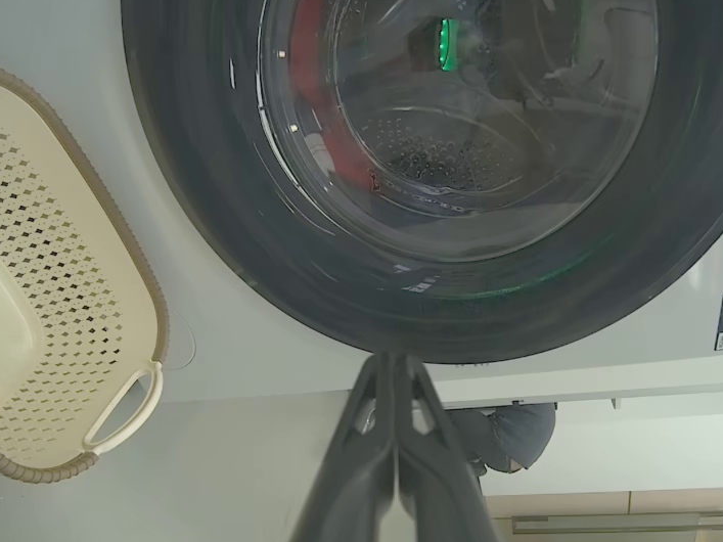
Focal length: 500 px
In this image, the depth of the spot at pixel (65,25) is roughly 41.3 centimeters.
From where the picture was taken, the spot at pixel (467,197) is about 47.0 centimeters away.
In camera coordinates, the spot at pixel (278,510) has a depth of 101.1 centimeters.
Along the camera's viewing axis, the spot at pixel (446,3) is 41.9 centimeters out.
